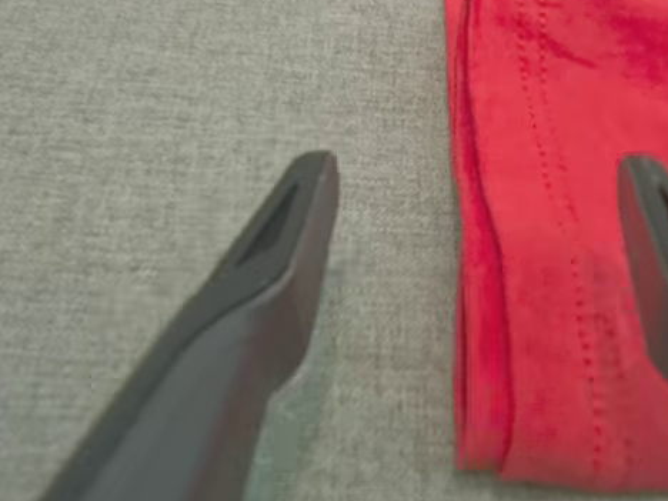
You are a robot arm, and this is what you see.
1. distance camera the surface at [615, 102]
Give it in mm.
142 mm
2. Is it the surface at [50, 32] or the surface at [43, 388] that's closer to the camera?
the surface at [43, 388]
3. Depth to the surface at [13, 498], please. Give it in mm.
111 mm
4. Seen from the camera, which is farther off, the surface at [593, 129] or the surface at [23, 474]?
the surface at [593, 129]
